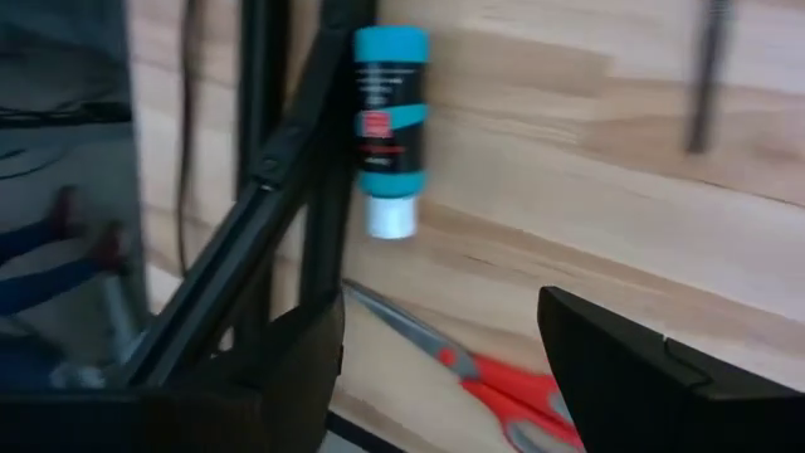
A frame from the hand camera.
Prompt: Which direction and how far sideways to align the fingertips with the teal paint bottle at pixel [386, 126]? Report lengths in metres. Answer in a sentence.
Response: The sideways correction needed to align the end effector with the teal paint bottle at pixel [386, 126] is 0.021 m left.

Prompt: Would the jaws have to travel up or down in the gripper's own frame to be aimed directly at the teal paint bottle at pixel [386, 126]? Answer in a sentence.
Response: To aim directly at the teal paint bottle at pixel [386, 126], the end effector must shift, in its own frame, up.

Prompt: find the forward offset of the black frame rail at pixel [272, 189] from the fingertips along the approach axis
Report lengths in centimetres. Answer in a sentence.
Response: Projected onto the approach axis, the distance from the fingertips to the black frame rail at pixel [272, 189] comes to 9.8 cm.

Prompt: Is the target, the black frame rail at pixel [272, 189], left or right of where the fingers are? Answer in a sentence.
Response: With the gripper as reference, the black frame rail at pixel [272, 189] sits to the left.

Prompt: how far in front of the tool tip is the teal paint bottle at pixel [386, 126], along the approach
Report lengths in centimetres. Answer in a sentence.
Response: In the pointing direction, the distance still to close between the jaws and the teal paint bottle at pixel [386, 126] is 12.5 cm.

